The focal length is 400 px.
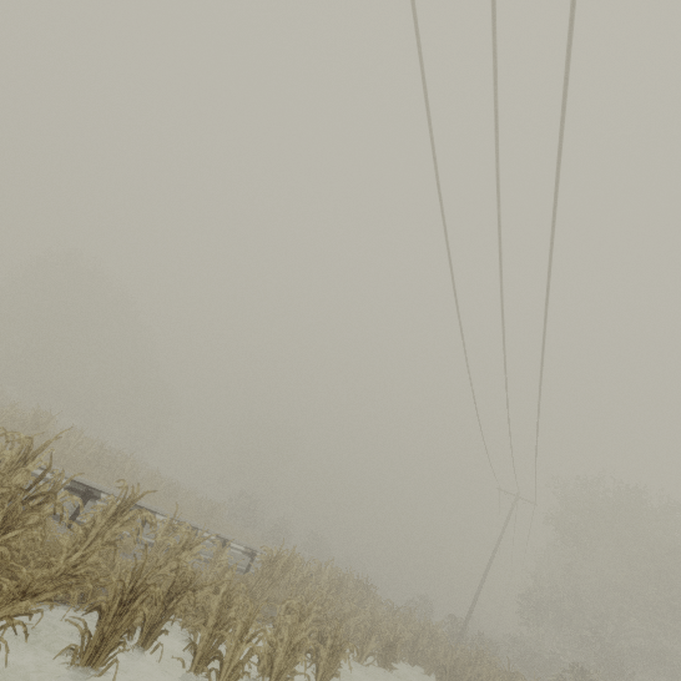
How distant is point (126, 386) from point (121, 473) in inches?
1195

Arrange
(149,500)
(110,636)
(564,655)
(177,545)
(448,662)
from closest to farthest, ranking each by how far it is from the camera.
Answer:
(110,636) → (177,545) → (448,662) → (149,500) → (564,655)

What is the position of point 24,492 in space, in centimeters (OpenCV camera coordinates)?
(-396, 191, 468)

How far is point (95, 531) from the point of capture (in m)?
5.86

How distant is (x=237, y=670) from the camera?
583 centimetres

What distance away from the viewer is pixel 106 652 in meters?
4.52

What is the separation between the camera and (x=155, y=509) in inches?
701

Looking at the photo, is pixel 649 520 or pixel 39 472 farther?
pixel 649 520

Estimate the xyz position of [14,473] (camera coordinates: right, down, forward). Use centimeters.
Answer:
(-447, 184, 513)

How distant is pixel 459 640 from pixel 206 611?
87.8 feet

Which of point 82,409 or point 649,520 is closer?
point 649,520

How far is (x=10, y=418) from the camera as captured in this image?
621 inches

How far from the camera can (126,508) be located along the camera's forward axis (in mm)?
5995

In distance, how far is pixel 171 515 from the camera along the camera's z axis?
18.8 metres

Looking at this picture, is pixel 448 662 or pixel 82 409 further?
pixel 82 409

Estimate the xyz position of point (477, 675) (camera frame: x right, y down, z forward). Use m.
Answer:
(5.53, 13.76, 15.87)

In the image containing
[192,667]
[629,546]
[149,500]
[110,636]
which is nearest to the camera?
[110,636]

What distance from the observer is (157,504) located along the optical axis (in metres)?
22.3
